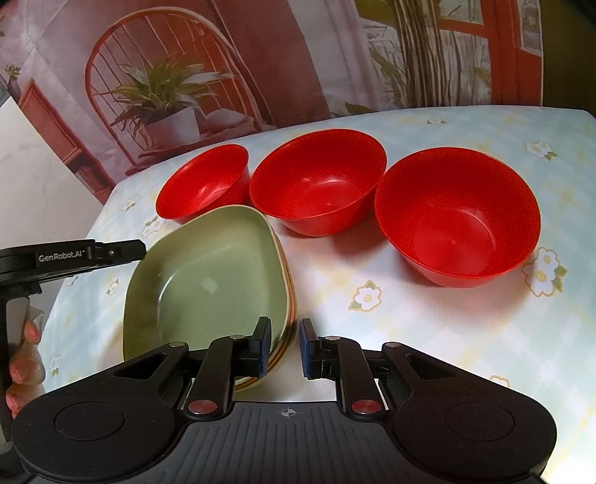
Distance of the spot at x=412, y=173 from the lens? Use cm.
19.5 cm
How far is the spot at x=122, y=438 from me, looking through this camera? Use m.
0.039 m
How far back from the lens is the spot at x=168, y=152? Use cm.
60.3 cm
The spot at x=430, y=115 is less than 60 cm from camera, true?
Yep
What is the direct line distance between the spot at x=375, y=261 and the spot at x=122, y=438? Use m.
0.198 m
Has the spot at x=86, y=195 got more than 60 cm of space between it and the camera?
Yep
